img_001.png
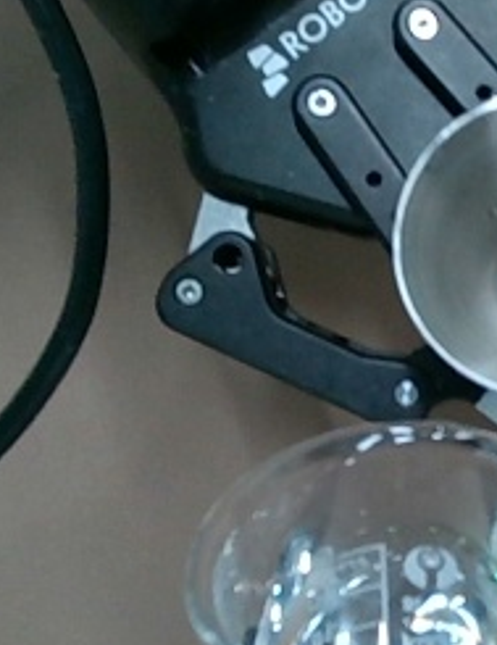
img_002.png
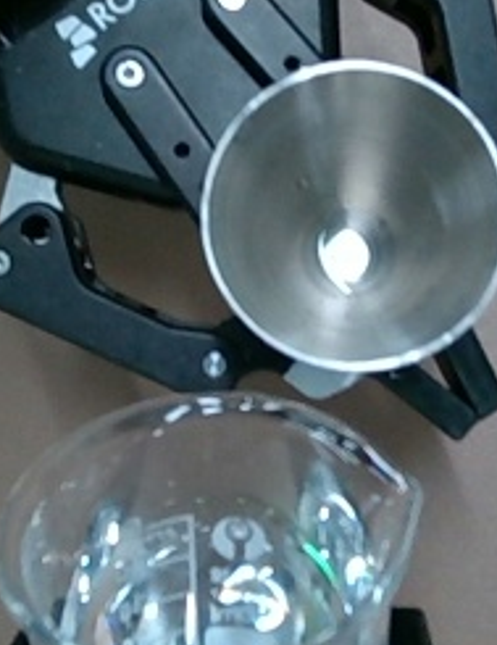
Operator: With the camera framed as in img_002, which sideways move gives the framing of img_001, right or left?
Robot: left
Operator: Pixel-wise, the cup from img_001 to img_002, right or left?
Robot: left
